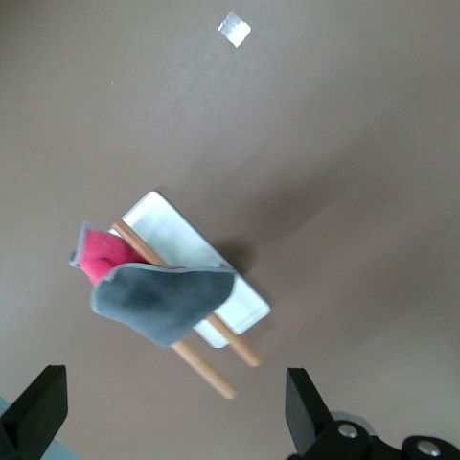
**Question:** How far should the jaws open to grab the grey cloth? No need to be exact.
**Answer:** 8cm

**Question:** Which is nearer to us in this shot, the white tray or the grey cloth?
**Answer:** the grey cloth

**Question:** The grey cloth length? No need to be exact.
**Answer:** 13cm

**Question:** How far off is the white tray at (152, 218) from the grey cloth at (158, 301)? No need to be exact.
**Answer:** 15cm

